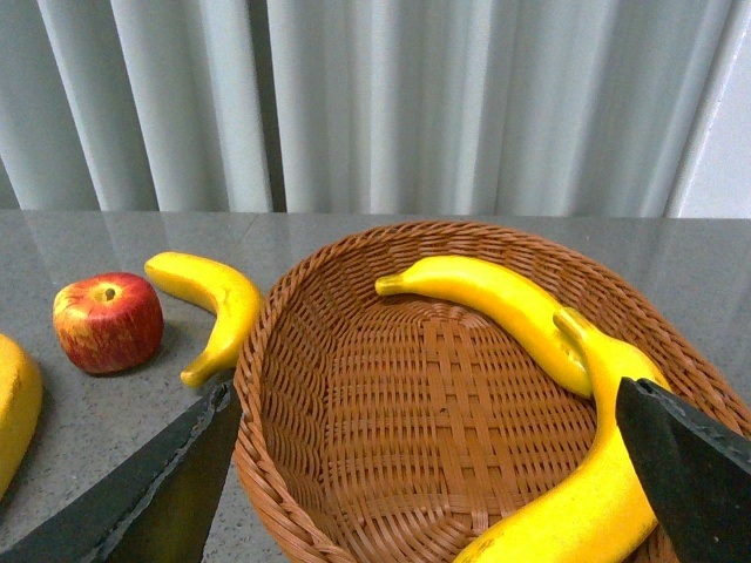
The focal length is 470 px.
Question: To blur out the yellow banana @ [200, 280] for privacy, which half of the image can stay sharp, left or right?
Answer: right

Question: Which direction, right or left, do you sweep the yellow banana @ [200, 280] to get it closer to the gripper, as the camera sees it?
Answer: right

